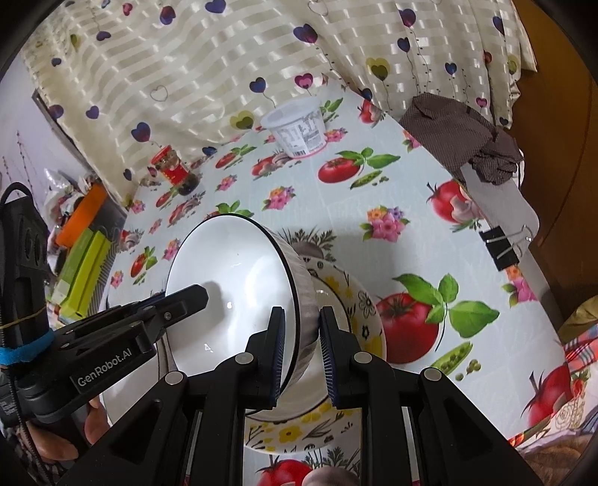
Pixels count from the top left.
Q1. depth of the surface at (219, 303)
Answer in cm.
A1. 16.0

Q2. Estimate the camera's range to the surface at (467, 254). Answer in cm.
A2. 19.0

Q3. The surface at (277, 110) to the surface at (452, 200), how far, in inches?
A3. 13.4

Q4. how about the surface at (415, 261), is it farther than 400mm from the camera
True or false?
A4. false

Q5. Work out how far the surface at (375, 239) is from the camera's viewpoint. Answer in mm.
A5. 247

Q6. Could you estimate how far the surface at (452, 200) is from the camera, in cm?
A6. 22.7

